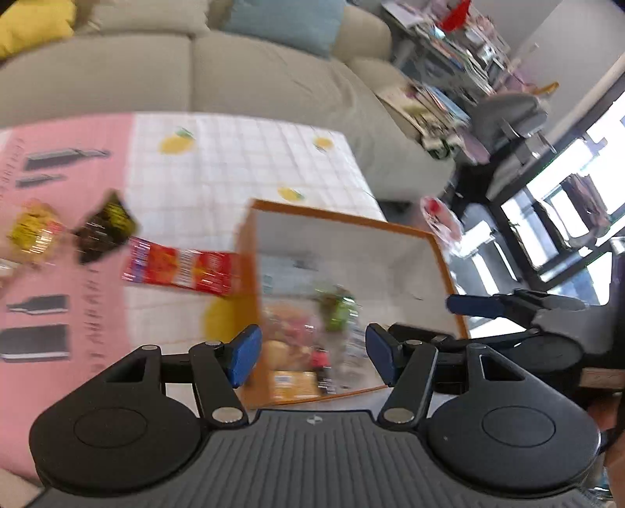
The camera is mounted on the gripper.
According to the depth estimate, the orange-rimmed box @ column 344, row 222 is 36.4 cm from the camera.
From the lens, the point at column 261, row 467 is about 4.5 cm away.
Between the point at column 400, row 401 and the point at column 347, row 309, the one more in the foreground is the point at column 400, row 401.
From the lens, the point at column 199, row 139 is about 46.4 cm away.
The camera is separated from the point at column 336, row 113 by 72.4 cm.
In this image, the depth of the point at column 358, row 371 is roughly 36.3 cm.
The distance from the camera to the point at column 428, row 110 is 94.2 cm.
